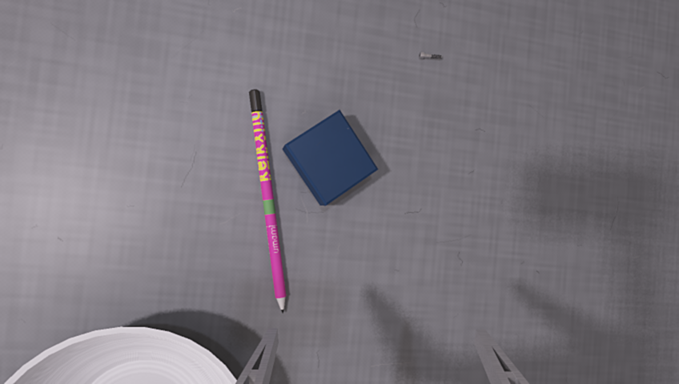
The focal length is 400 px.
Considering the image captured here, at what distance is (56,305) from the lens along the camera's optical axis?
0.234 m

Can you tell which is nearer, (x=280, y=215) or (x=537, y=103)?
(x=280, y=215)

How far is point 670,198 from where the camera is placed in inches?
13.10

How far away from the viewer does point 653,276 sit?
12.89 inches

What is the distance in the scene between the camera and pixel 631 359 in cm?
32.1

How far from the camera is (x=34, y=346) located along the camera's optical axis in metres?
0.231

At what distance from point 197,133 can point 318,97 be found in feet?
0.271

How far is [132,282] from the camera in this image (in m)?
0.243

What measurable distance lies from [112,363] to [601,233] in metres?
0.360

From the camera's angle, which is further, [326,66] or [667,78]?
[667,78]

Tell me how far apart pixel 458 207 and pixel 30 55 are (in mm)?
290

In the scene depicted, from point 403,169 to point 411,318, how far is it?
10.6 cm

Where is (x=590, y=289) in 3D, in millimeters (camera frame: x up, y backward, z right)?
(-77, -314, 199)

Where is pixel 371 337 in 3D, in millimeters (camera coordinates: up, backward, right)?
(-101, -275, 22)

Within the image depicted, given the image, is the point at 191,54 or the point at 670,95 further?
the point at 670,95

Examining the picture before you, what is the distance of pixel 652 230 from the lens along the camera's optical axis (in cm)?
32.8

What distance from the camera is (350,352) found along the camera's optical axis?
0.271 meters
